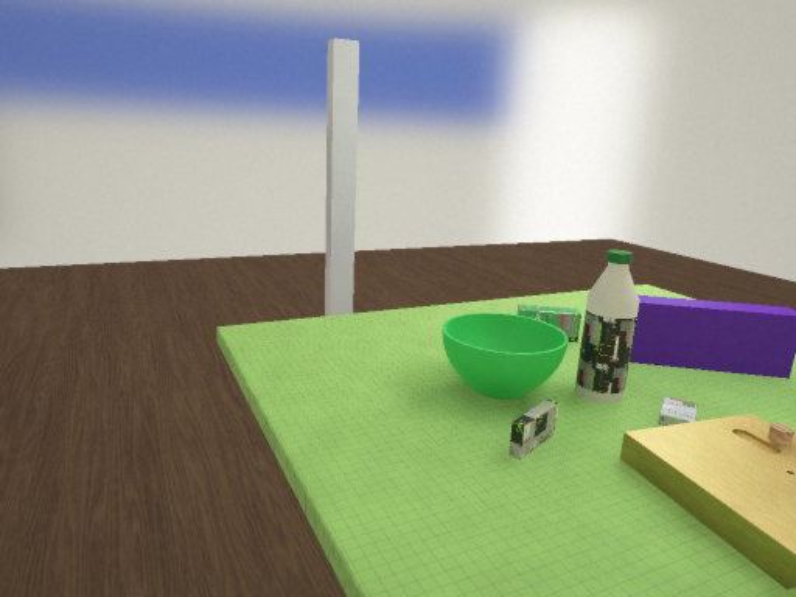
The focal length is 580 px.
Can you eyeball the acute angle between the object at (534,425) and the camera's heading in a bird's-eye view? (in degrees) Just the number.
41
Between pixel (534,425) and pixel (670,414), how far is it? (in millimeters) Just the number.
211
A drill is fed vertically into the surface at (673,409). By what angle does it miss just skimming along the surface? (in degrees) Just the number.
89
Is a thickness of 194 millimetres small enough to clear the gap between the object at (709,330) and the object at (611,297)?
no
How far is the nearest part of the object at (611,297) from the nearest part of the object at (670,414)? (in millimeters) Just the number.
49
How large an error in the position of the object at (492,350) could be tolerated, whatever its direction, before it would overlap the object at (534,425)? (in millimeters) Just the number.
44
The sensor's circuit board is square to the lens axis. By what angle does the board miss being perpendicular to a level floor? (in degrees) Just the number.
16
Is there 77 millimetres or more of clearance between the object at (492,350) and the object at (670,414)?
yes
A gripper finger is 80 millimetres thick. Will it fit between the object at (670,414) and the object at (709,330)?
yes
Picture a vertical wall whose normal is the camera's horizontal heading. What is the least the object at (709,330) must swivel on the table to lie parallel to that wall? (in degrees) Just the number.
10
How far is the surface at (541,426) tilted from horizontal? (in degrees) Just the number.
89
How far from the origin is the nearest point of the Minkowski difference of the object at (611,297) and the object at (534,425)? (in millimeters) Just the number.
121
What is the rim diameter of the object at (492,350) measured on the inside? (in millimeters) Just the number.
158
